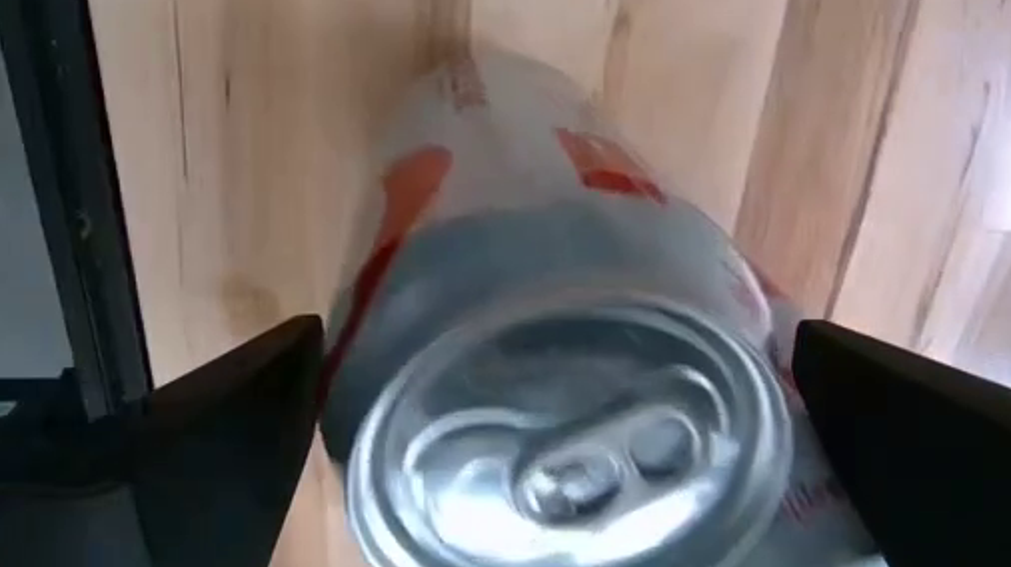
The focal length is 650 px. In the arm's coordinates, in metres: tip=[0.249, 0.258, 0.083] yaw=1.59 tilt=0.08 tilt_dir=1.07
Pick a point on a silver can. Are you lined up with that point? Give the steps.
Silver can: pixel (564, 432)
Where the gripper would land: (580, 342)
Error right in the picture ≈ -0.006 m
Error up in the picture ≈ 0.005 m, ignoring height (the point only appears below the landing spot because of the viewpoint)
Picture right, in the arm's axes = (cos(yaw), sin(yaw)) = (cos(1.59), sin(1.59)) = (-0.019, 1.000)
Picture up, in the arm's axes = (-sin(yaw), cos(yaw)) = (-1.000, -0.019)
Move = error right · picture right + error up · picture up = -0.006 · (-0.019, 1.000) + 0.005 · (-1.000, -0.019) = (-0.005, -0.006) m
New position = tip + move = (0.249, 0.258) + (-0.005, -0.006) = (0.244, 0.252) m
Length of the move = √((-0.005)² + (-0.006)²) = 0.008 m
Lined up (within 0.02 m)? 0.008 < 0.02, so yes
